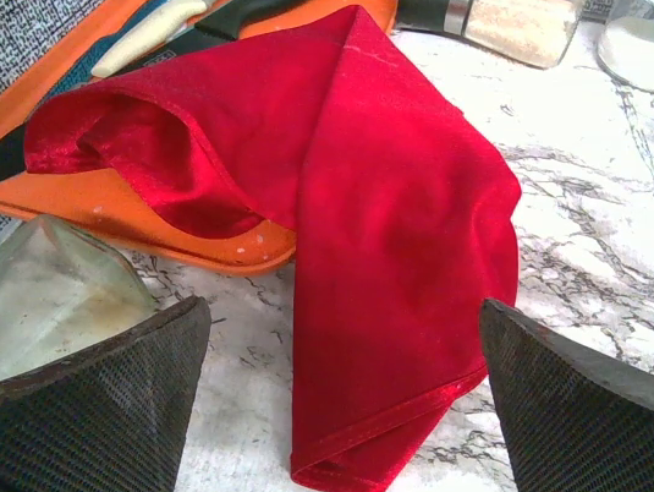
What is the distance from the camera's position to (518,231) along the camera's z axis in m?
0.275

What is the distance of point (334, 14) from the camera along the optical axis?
367 millimetres

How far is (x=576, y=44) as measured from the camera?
0.388 metres

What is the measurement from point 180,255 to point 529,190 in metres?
0.210

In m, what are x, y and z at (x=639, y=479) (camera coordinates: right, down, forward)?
(0.043, 0.032, 0.063)

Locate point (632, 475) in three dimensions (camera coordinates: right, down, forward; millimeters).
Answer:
(43, 32, 65)

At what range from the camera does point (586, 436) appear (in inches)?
3.09

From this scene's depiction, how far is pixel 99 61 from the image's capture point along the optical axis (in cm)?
34.0

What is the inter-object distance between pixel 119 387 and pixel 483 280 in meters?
0.163

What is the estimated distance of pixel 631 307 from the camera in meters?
0.247

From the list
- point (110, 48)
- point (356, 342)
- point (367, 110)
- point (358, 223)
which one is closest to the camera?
point (356, 342)

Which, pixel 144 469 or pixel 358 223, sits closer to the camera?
pixel 144 469

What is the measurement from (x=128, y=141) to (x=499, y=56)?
0.288m

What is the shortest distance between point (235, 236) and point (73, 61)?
20.0cm

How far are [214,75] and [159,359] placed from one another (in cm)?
23.2

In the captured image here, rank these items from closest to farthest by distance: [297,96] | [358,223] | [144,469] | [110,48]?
1. [144,469]
2. [358,223]
3. [297,96]
4. [110,48]

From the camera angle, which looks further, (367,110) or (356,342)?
(367,110)

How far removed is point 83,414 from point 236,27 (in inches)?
13.42

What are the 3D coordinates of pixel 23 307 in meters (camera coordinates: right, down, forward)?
(-0.150, 0.031, 0.240)

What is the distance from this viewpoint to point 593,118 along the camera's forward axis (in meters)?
0.336

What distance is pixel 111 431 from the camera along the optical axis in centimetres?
9.4

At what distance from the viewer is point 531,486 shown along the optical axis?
0.341 ft

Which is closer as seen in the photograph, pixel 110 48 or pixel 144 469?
pixel 144 469
